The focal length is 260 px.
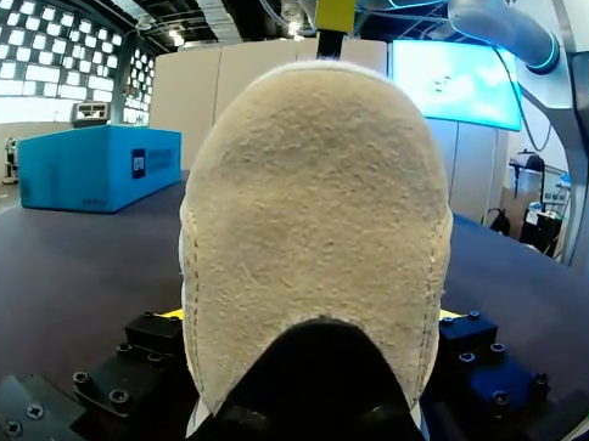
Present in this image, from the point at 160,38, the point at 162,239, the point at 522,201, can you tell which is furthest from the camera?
the point at 160,38

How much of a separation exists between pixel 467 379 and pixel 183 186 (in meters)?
0.653

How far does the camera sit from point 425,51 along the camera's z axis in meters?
1.476

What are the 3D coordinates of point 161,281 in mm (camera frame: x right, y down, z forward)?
(-110, 51, 189)

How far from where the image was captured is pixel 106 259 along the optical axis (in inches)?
8.05

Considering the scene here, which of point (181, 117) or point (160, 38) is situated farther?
point (160, 38)

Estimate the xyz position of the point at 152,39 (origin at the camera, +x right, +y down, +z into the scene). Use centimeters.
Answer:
(-388.3, -464.8, 475.8)

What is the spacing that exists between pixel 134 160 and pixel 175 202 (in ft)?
0.374

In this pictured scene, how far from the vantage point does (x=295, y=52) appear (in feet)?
6.403

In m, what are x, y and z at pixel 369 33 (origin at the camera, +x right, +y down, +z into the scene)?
(1.580, -4.098, 4.368)

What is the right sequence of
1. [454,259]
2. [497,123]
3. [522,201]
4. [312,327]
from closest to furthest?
[312,327] < [454,259] < [497,123] < [522,201]

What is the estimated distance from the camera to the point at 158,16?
3.948 meters

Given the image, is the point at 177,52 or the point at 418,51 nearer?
the point at 418,51

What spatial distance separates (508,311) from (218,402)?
8.43 inches

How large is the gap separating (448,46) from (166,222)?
2.147 m

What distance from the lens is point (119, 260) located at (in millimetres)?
209

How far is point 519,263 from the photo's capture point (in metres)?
0.226

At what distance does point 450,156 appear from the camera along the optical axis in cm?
212.5

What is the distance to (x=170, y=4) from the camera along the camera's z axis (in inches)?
144.18

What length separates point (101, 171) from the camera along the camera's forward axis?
12.51 inches

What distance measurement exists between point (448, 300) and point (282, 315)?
0.185 metres

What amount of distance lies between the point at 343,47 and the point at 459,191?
178.7 centimetres

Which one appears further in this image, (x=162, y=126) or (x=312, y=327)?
(x=162, y=126)
